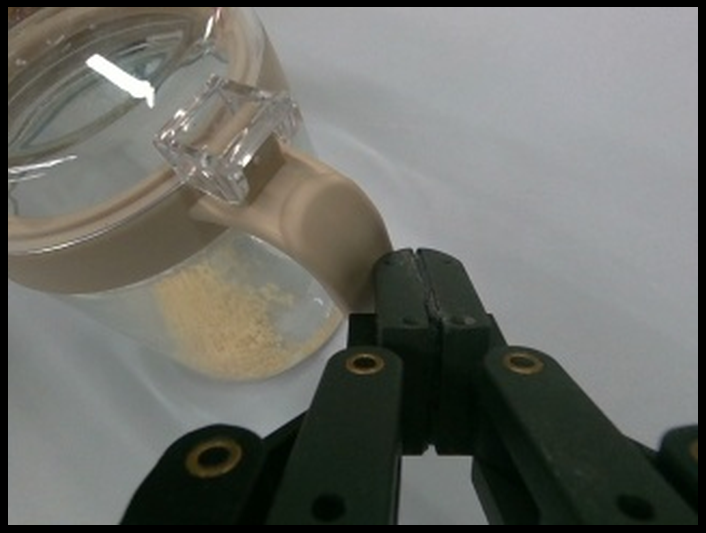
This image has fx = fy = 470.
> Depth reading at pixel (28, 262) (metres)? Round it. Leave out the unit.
0.09
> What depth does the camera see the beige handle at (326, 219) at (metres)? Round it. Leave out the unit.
0.07
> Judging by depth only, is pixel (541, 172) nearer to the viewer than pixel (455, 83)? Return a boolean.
true
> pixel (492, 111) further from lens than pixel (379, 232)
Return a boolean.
true
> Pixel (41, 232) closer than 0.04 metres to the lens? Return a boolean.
false
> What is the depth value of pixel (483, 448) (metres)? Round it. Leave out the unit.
0.07
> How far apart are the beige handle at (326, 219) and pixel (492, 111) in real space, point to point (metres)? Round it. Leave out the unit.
0.15
